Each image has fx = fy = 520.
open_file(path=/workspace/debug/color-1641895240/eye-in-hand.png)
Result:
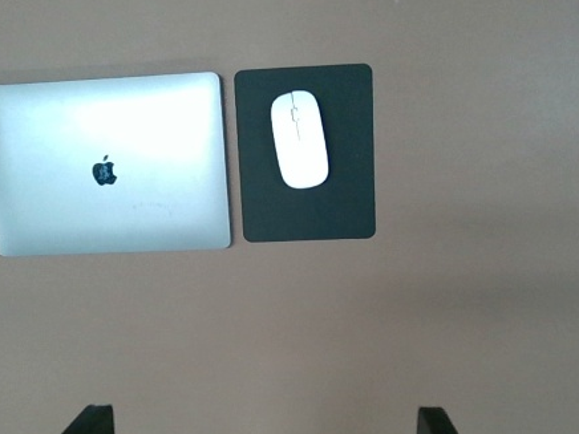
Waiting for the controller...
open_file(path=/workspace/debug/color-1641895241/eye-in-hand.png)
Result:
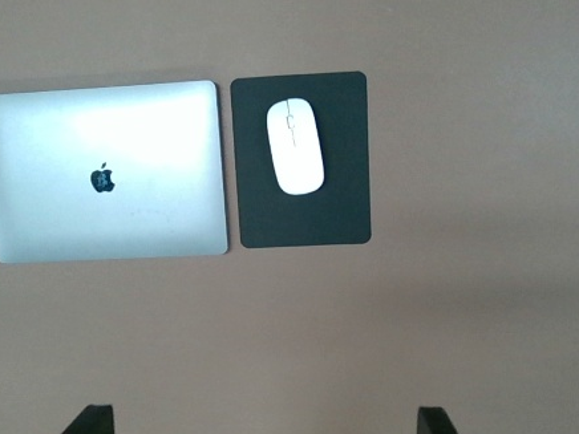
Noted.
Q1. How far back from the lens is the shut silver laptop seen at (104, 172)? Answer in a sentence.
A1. The shut silver laptop seen at (104, 172) appears at a camera distance of 64.2 centimeters.

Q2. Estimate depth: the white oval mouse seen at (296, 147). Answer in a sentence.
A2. The range from the camera to the white oval mouse seen at (296, 147) is 61.1 centimeters.

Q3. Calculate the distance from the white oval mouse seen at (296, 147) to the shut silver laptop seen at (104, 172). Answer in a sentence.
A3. The distance of the white oval mouse seen at (296, 147) from the shut silver laptop seen at (104, 172) is about 24.1 centimeters.

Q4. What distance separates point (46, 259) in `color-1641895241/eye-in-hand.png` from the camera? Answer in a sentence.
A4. Point (46, 259) in `color-1641895241/eye-in-hand.png` lies at roughly 66.4 centimeters from the camera.

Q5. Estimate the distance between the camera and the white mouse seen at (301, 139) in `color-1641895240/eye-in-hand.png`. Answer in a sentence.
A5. The camera is separated from the white mouse seen at (301, 139) in `color-1641895240/eye-in-hand.png` by 60.3 centimeters.

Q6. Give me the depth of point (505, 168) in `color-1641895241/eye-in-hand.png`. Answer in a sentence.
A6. Point (505, 168) in `color-1641895241/eye-in-hand.png` lies at roughly 62.2 centimeters from the camera.

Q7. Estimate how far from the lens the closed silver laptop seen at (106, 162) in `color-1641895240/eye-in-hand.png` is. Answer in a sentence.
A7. The depth at the closed silver laptop seen at (106, 162) in `color-1641895240/eye-in-hand.png` is 63.5 centimeters.

